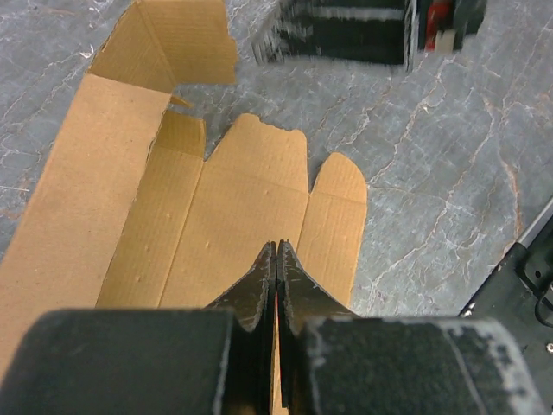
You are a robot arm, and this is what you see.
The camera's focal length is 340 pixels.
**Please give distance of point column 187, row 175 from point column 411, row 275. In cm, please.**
They're about 20.6 centimeters apart.

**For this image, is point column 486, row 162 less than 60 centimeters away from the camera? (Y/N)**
Y.

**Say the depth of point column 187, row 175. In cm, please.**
26.6 centimeters.

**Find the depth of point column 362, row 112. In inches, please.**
Roughly 12.3 inches from the viewpoint.

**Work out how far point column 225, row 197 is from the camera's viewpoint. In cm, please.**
Its depth is about 26.9 centimeters.

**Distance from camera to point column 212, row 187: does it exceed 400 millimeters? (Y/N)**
N.

